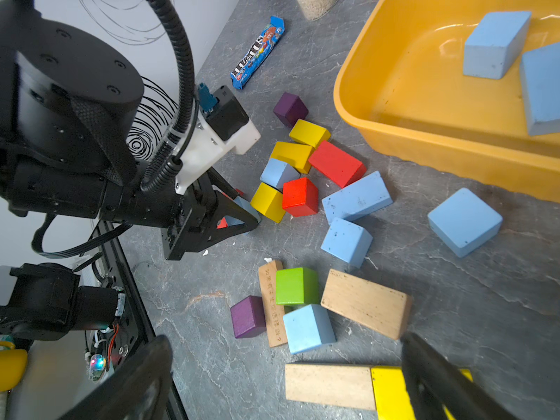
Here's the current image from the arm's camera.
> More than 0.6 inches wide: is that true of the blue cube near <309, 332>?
yes
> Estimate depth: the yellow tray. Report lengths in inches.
9 inches
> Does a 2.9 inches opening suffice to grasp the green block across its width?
yes
